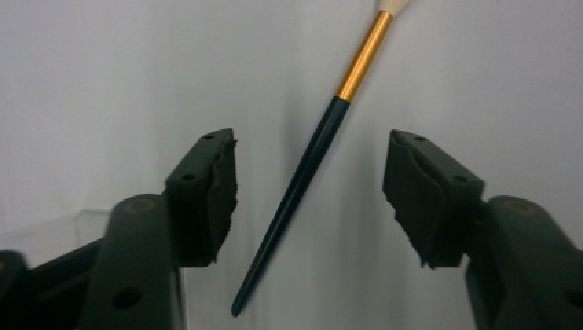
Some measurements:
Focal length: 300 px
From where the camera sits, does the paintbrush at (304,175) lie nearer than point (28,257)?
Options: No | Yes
Yes

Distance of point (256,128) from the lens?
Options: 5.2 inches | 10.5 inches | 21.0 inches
5.2 inches

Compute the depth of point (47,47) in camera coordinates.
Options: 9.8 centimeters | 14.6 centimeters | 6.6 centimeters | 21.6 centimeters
14.6 centimeters

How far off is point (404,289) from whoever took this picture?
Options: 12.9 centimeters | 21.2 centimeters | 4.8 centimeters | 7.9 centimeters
12.9 centimeters

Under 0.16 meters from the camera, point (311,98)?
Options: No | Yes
Yes

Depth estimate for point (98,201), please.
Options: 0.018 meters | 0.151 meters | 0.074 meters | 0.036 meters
0.151 meters

